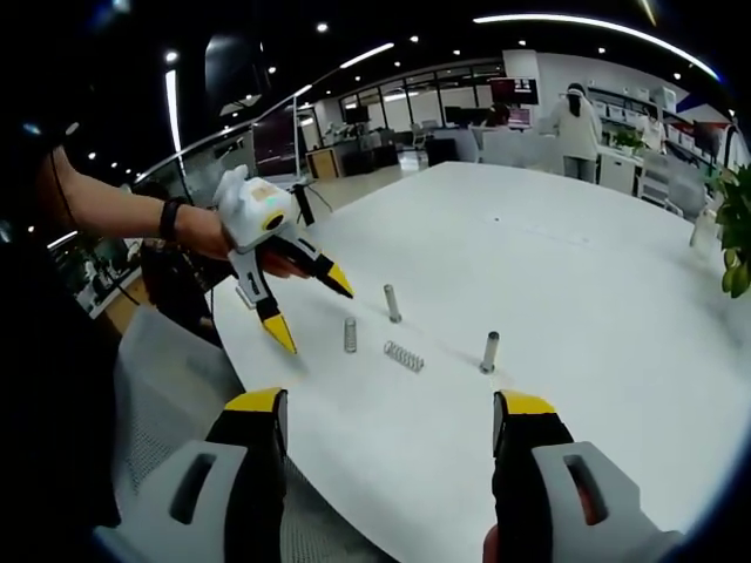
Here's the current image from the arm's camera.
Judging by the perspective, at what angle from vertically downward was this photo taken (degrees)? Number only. 55
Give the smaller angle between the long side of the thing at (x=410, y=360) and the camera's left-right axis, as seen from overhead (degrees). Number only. 45
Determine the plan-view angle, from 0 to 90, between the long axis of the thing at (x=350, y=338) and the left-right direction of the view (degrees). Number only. 88
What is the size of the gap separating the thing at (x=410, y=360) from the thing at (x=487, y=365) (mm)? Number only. 64
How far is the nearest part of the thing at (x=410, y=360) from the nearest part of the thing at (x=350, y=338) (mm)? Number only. 39
